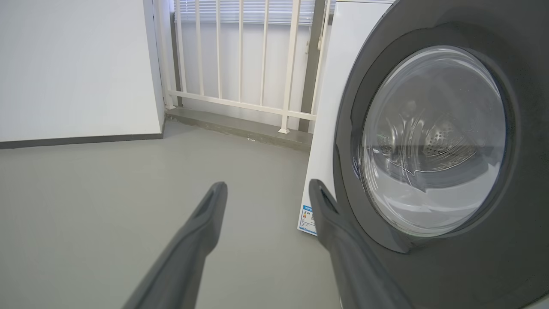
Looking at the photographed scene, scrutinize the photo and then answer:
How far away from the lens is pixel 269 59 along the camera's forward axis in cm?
135.0

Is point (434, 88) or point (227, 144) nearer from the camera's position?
point (434, 88)

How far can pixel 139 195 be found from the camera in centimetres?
86.0

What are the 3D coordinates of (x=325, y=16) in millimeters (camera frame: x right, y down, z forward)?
(269, -679, 1079)

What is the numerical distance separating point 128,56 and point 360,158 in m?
1.299

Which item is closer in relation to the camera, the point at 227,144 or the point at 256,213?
the point at 256,213

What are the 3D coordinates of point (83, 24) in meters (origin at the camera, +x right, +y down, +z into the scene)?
(-0.959, -0.633, 1.035)

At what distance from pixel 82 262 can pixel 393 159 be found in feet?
2.888

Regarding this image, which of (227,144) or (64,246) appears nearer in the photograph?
(64,246)

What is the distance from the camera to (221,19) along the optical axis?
4.464ft

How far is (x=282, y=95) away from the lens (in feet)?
4.595

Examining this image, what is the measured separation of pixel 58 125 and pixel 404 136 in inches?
66.28

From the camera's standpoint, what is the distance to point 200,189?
3.036ft

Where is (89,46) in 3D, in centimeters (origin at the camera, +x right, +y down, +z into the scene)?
(-95.7, -53.5, 108.1)

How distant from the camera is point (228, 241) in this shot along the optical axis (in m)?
0.692

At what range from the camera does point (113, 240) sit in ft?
2.134

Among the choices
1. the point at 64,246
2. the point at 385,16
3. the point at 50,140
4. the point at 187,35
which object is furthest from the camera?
the point at 187,35

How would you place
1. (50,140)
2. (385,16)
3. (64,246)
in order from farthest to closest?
(50,140) → (64,246) → (385,16)

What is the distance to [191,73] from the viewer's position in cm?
162.4

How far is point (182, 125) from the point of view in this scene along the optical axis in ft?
5.489

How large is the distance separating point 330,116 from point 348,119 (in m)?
0.048

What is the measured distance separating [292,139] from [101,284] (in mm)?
1072

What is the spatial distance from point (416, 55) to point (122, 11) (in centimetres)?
134.8
